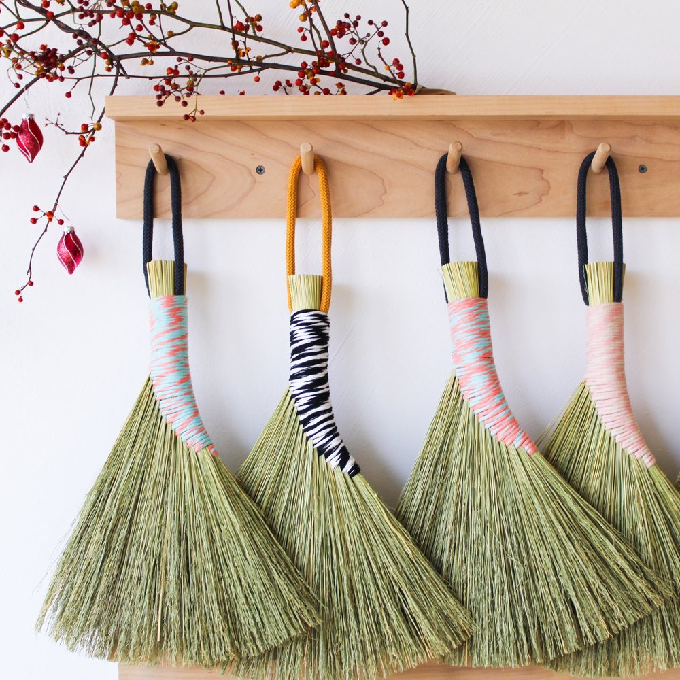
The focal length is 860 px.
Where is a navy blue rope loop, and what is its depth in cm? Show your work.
Location: (615, 226)
Endpoints: (595, 153), (613, 300)
Span in the image = √((613 - 595)² + (300 - 153)²) = 148 px
Real span ≈ 11.1 cm
Distance = focal length · real span / span in the image = 860 · 11.1 / 148 = 64.5 cm
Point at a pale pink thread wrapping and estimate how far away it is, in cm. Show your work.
Location: (613, 379)
Endpoints: (597, 304), (646, 465)
Span in the image = √((646 - 597)² + (465 - 304)²) = 168 px
Real span ≈ 12.5 cm
Distance = focal length · real span / span in the image = 860 · 12.5 / 168 = 64.0 cm
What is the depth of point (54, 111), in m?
0.668
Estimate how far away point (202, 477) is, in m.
0.624
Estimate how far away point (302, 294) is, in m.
0.629
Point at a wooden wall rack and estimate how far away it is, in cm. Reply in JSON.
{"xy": [428, 126], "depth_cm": 65.7}
